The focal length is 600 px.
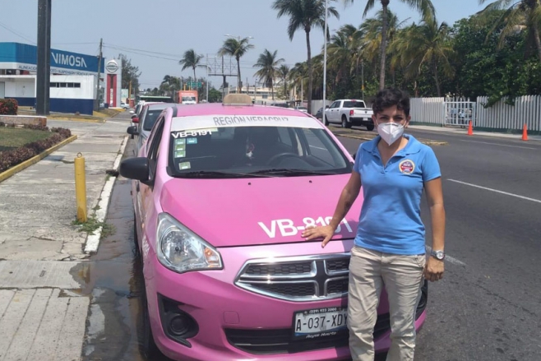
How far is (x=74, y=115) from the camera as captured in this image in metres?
44.8

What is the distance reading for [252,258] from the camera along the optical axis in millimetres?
3417

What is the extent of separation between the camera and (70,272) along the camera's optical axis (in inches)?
241

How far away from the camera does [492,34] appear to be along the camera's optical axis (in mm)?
37633

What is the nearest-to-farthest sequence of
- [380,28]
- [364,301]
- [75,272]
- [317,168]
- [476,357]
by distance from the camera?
[364,301], [476,357], [317,168], [75,272], [380,28]

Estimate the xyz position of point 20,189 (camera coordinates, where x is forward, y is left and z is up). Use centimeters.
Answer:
(1064, 444, -16)

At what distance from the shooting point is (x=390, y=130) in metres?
3.39

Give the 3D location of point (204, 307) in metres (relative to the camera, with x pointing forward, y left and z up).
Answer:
(3.39, 0.37, -0.71)

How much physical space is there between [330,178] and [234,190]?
82 cm

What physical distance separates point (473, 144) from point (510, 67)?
13.8m

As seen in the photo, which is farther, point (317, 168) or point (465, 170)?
point (465, 170)

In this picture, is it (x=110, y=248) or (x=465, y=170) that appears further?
(x=465, y=170)

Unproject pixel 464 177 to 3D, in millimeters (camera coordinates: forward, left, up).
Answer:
(12731, -4096, 69)

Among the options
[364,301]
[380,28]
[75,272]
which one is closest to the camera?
[364,301]

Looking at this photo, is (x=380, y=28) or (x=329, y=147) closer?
(x=329, y=147)

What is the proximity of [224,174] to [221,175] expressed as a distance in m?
0.03

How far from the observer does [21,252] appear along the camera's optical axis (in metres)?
6.64

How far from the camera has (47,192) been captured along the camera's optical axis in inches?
416

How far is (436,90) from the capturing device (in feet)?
153

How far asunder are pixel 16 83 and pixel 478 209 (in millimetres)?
57313

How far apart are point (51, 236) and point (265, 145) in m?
3.70

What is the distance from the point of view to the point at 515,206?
9328 mm

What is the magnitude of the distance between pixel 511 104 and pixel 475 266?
97.3ft
